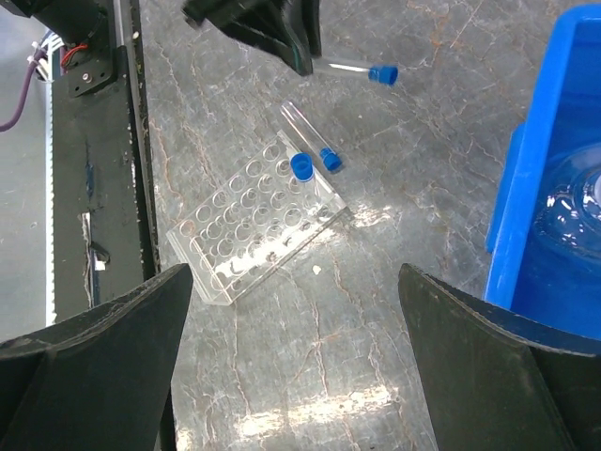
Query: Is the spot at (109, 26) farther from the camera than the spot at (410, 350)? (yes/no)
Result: Yes.
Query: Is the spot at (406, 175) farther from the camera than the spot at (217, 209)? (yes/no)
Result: No.
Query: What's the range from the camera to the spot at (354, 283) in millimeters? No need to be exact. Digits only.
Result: 282
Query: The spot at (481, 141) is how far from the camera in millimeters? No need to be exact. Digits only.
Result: 276
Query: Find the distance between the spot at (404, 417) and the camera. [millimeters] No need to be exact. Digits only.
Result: 248
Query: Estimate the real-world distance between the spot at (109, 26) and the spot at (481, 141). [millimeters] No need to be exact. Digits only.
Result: 459
